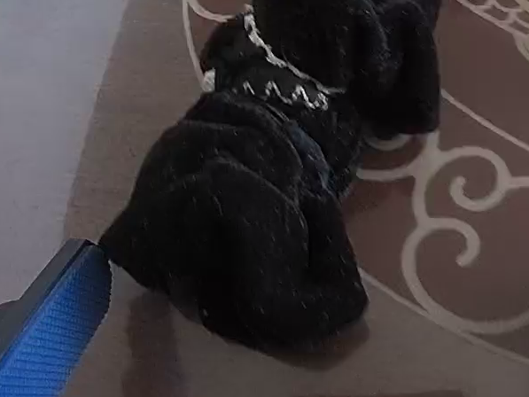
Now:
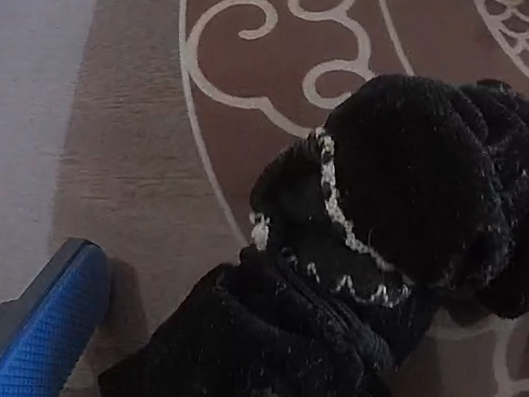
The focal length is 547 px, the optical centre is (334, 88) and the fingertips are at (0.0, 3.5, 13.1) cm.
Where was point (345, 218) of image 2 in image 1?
[264, 42]
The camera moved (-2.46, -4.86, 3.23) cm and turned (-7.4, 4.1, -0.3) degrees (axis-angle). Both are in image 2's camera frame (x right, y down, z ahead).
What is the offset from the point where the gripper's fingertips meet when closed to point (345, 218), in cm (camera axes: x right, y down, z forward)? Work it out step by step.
Match in image 1: (264, 42)
Lens distortion: small
Without the rotation = (264, 42) rotated by (7.4, -4.1, 0.3) degrees = (222, -32)
Shift in y = -32 − 218 = -250 px
Pixels from centre = -32 − 88 = -120 px
Depth = (focal length × move down − pixels from centre × move ahead) / shift = (547 × (-4.86) − (-120) × 3.23) / (-250) = (-2658.42 − (-387.6)) / (-250) = -2270.82 / (-250) = 9.1 cm
Right of the camera = (x − centre x) × depth / focal length = (345 − 334) × 9.1 / 547 = 0.2 cm
Down from the camera = (y − centre y) × depth / focal length = (218 − 88) × 9.1 / 547 = 2.2 cm
Offset = (right, down, depth) − fingertips = (0.2, 2.2, 9.1) − (0.0, 3.5, 13.1) = (0.2, -1.3, -4.0) cm
Between the fingers? no
